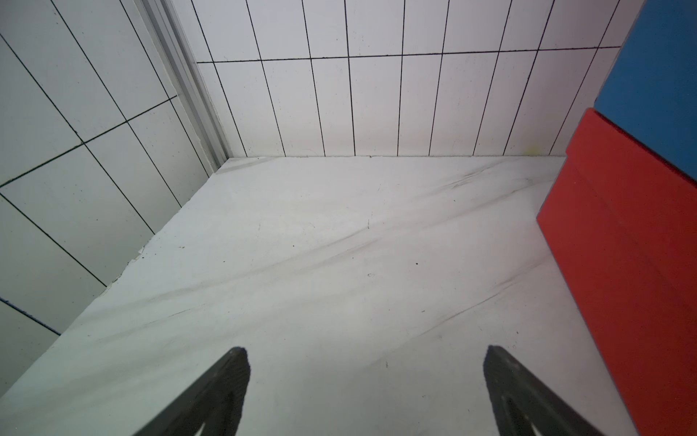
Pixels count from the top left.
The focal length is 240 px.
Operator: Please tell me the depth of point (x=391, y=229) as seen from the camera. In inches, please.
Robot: 10.9 inches
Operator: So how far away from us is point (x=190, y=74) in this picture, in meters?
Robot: 0.373 meters
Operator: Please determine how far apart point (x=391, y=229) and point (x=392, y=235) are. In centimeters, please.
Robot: 0.9 centimeters
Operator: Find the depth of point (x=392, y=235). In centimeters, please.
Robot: 27.1 centimeters
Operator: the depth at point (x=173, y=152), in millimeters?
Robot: 372 millimeters
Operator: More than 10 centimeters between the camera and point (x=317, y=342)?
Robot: Yes
